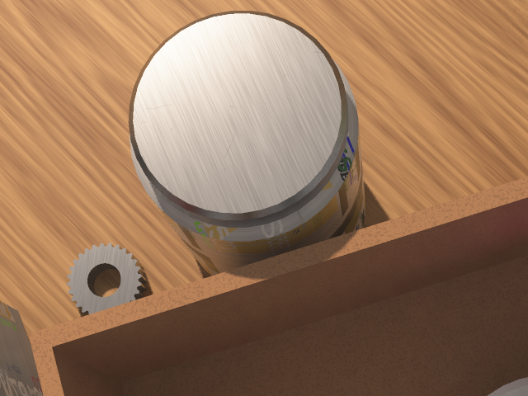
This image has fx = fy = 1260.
From the camera's viewpoint, the closer of the jar at [247, 139] and the gear at [101, 263] is the jar.
From where the picture was taken, point [412, 69] is about 579mm away.
Point [148, 68] sits 439mm from the camera.
Of point [188, 354] and point [279, 238], the one sitting further away is point [188, 354].
Of point [338, 125] and point [492, 106], the camera is closer to point [338, 125].
